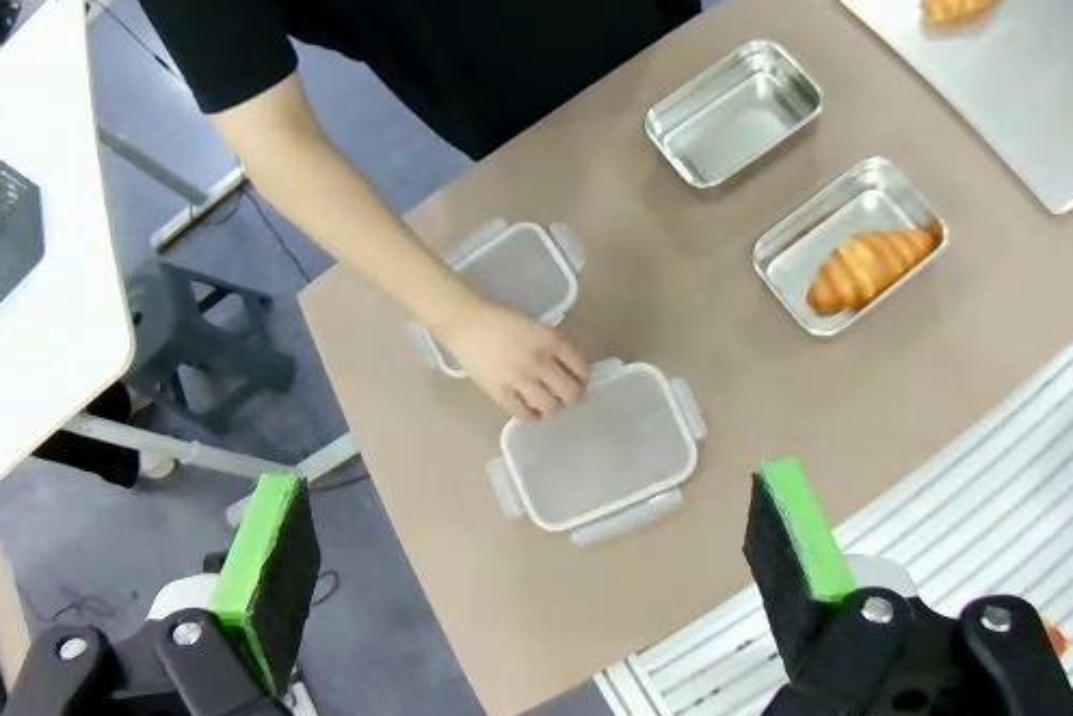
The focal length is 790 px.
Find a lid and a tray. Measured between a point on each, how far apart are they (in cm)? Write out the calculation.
Lid: at (617, 446), depth ≈ 80.3 cm
Tray: at (1061, 78), depth ≈ 77.1 cm
Offset in the image plane ≈ 68.0 cm
Depth offset = 80.3 − 77.1 = 3.2 cm
Total distance = √(offset in the image plane² + depth offset²) = √(68.0² + 3.2²) = 68.1 cm
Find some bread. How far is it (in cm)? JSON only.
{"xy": [868, 262], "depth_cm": 73.6}
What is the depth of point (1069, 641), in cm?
66.8
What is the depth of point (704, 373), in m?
0.801
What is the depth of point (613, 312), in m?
0.859
